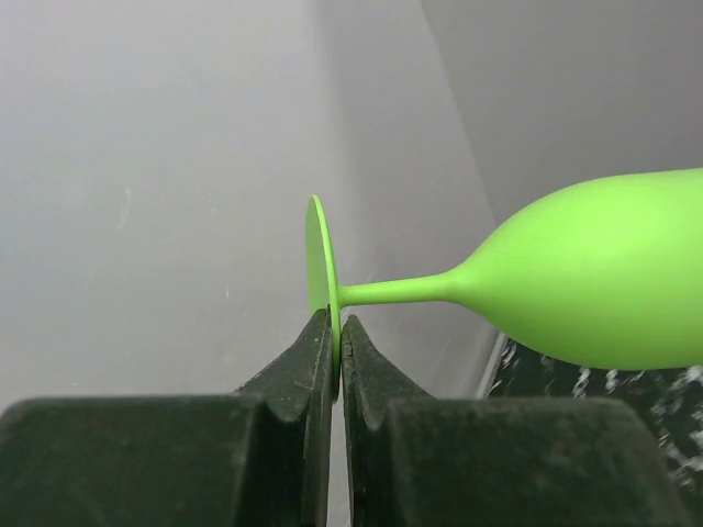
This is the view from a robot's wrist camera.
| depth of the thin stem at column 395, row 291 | 15 cm |
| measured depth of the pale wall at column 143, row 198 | 28 cm |
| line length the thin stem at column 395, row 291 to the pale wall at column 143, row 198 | 20 cm |
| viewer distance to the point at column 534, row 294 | 14 cm |
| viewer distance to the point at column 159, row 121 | 28 cm |
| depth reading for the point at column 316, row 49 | 38 cm |
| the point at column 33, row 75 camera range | 23 cm |
